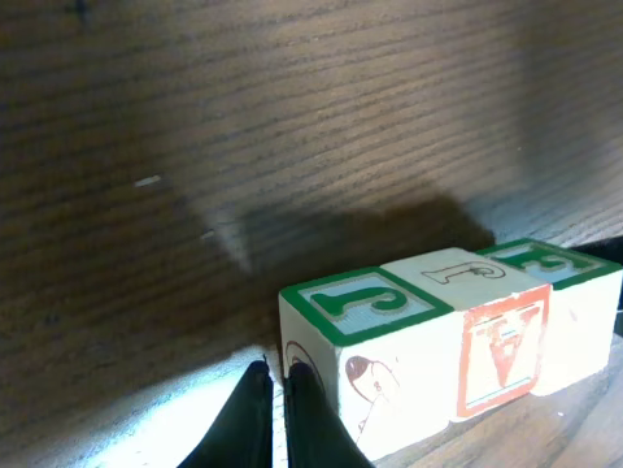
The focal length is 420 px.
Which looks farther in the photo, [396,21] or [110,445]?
[396,21]

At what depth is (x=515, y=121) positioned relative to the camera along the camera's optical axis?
0.14 meters

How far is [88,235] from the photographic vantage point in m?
0.08

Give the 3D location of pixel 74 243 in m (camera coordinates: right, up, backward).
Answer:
(-0.049, -0.002, -0.083)

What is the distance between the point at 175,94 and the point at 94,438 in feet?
0.26

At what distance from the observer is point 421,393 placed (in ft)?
0.30

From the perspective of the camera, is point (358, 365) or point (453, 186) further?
point (453, 186)

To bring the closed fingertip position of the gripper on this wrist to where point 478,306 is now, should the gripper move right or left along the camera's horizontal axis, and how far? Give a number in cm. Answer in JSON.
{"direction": "right", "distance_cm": 4.4}

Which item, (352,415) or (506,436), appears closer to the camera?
(352,415)

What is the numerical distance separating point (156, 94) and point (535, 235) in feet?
0.44

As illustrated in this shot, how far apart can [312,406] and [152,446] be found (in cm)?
5.0

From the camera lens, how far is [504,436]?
16.3 centimetres

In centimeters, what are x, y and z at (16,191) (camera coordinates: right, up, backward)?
(-5.7, 0.8, -7.7)

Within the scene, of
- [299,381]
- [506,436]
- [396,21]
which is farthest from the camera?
[506,436]

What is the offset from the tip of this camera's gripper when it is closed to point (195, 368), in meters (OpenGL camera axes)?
(-0.020, 0.001, -0.005)

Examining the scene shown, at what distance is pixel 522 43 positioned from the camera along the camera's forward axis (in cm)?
13.6

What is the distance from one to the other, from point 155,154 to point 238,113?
0.02 m

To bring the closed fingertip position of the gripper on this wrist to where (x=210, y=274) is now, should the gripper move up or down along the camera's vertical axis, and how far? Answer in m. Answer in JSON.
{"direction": "up", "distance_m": 0.024}

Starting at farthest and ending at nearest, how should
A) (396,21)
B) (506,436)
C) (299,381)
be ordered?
1. (506,436)
2. (396,21)
3. (299,381)

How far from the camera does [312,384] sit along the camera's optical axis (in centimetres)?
8.1

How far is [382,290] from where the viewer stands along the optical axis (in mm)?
102

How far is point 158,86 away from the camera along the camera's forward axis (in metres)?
0.09

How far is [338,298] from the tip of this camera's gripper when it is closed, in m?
0.02

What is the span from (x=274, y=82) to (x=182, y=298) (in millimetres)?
55

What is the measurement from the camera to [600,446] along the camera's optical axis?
198 millimetres

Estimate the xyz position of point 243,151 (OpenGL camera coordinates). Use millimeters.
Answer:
(-16, 19, -98)

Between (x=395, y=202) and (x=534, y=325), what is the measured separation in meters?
0.05
